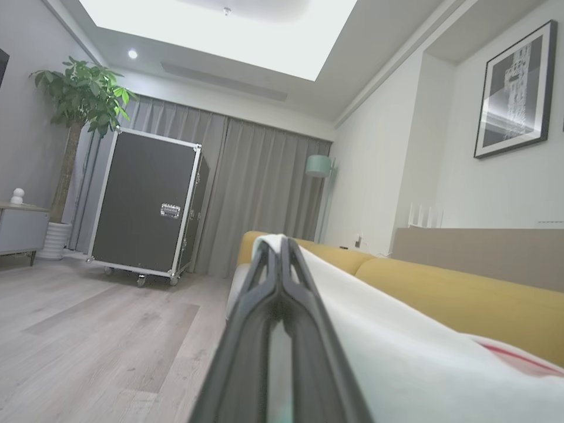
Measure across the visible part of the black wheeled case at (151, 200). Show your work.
Physical size ≈ 117.3 cm
Endpoints: (136, 273), (165, 137)
Size in the image = √((165 - 136)² + (273 - 137)²) = 139 px
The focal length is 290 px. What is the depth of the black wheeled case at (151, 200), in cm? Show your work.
Depth = focal length × physical size / size in the image = 290 × 117.3 / 139 = 244.7 cm
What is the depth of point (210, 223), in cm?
356.1
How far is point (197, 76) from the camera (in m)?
3.368
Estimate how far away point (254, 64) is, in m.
2.863
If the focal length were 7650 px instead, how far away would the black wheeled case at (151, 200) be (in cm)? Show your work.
Depth = focal length × physical size / size in the image = 7650 × 117.3 / 139 = 6455.7 cm
